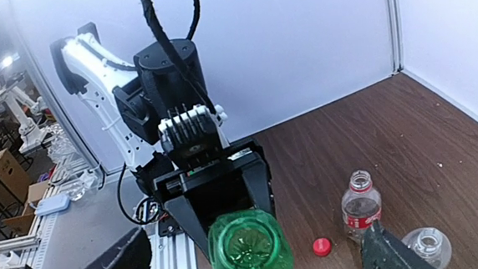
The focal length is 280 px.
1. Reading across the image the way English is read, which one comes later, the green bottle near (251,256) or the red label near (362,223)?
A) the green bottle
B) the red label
B
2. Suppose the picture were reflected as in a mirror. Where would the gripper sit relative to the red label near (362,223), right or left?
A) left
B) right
B
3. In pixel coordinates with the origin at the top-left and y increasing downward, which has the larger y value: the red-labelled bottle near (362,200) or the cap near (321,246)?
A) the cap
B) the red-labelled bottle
A
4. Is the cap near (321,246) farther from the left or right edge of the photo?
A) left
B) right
A
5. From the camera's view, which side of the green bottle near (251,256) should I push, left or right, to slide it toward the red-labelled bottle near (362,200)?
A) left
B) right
A
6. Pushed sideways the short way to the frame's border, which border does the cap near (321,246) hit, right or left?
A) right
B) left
A
